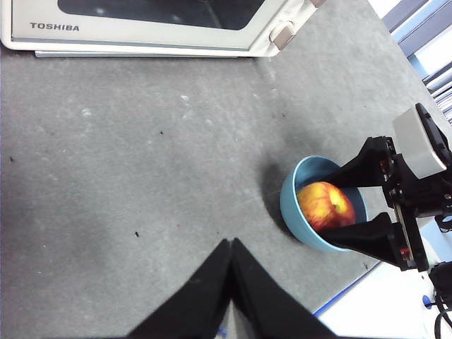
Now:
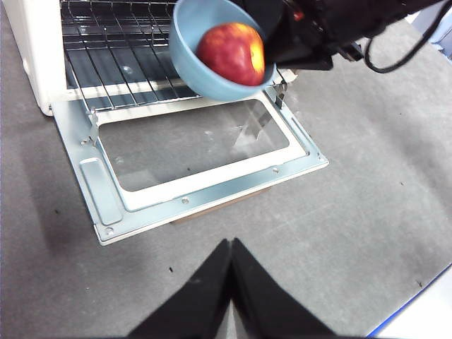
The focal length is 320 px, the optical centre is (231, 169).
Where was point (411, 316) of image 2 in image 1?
[356, 294]
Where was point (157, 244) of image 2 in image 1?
[124, 206]
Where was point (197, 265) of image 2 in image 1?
[164, 232]
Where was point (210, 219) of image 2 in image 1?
[181, 187]
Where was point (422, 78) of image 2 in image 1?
[387, 75]
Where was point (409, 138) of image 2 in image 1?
[370, 131]
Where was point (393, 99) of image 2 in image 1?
[360, 91]
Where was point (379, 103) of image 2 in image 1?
[348, 93]
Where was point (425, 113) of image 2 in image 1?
[386, 109]
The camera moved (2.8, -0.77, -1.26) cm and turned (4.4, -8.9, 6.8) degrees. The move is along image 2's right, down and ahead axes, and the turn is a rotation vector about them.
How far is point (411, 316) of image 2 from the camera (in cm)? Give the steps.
Match in image 1: (356, 294)
Lens distortion: small
Without the rotation = (356, 294) rotated by (-4.4, 8.9, -6.8) degrees = (441, 314)
Shift in x = 441 - 411 = 30 px
Pixels from centre = 441 - 231 = 210 px
Depth = (focal length * move right - pixels from centre * move ahead) / shift = (320 * 2.8 - 210 * (-1.26)) / 30 = (896 - (-264.6)) / 30 = 1160.6 / 30 = 38.7 cm
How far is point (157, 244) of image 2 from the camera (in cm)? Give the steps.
Match in image 1: (124, 206)
Lens distortion: small
Without the rotation = (124, 206) rotated by (-4.4, 8.9, -6.8) degrees = (182, 239)
Shift in x = 182 - 157 = 25 px
Pixels from centre = 182 - 231 = -49 px
Depth = (focal length * move right - pixels from centre * move ahead) / shift = (320 * 2.8 - (-49) * (-1.26)) / 25 = (896 - 61.74) / 25 = 834.26 / 25 = 33.4 cm
